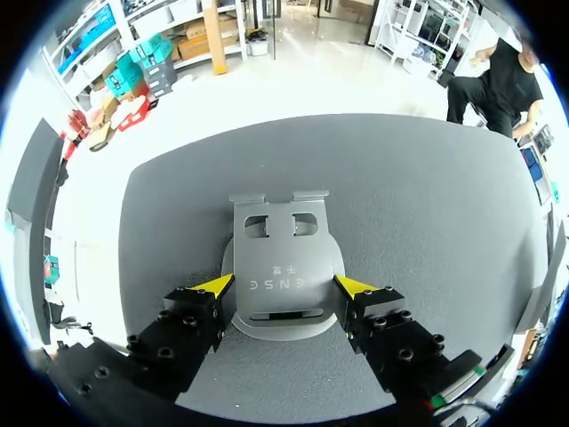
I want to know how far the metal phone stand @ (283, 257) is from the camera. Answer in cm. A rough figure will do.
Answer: 11 cm.
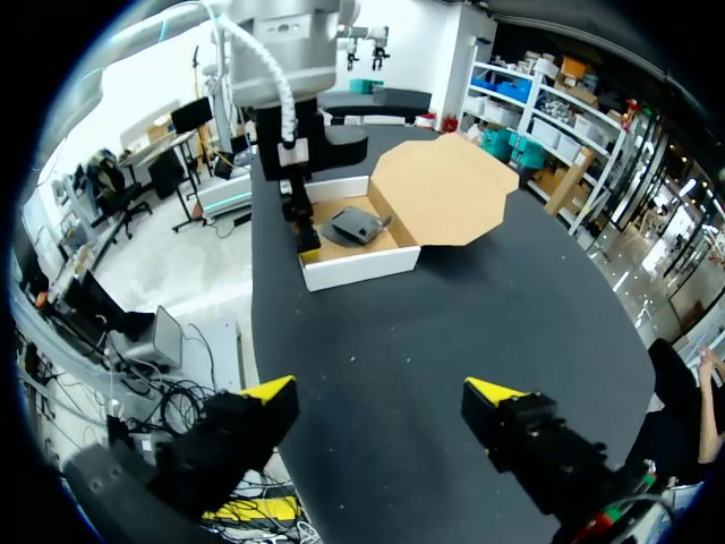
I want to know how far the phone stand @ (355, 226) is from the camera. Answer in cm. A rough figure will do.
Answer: 33 cm.
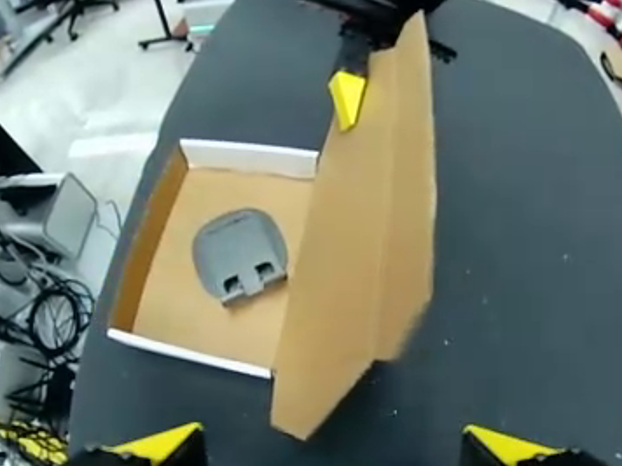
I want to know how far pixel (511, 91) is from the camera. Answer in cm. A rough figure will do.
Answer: 45 cm.
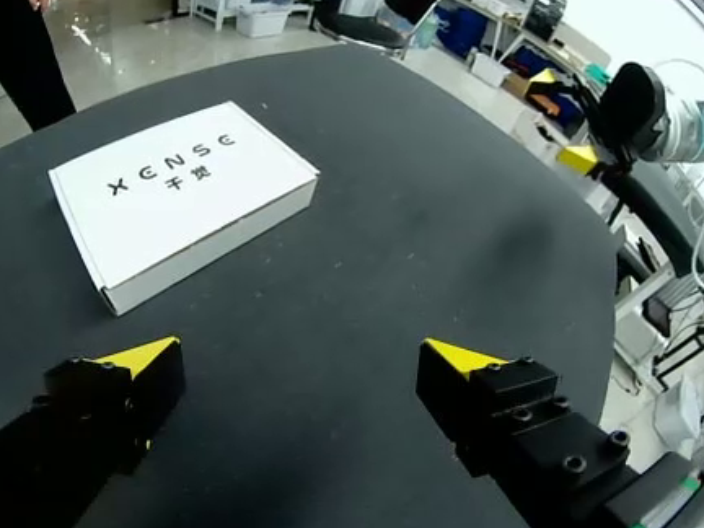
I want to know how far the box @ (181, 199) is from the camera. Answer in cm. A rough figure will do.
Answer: 23 cm.
